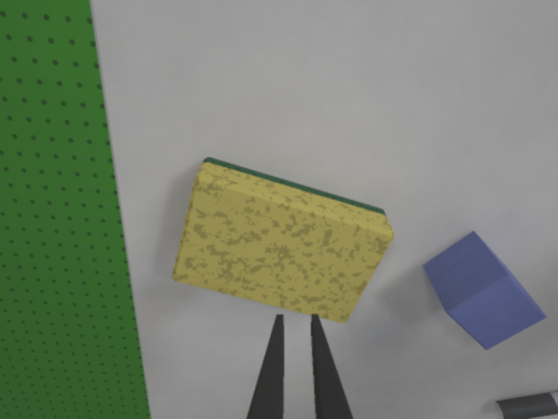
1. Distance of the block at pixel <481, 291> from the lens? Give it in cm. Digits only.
18.7
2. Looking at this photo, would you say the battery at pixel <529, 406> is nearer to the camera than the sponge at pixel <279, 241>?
nope
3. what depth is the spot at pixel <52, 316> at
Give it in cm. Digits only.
153.5
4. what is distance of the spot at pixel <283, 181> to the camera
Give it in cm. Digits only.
20.0
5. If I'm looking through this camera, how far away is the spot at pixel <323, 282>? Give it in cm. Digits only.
20.5
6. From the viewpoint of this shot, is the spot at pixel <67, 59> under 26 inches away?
nope
